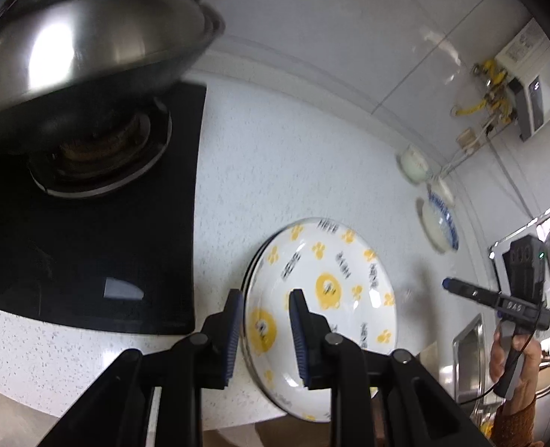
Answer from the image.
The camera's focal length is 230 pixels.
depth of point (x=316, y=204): 13.3 inches
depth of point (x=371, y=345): 9.6 inches
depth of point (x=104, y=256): 6.7 inches
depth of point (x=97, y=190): 7.1 inches
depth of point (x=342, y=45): 14.3 inches
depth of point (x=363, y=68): 16.4 inches
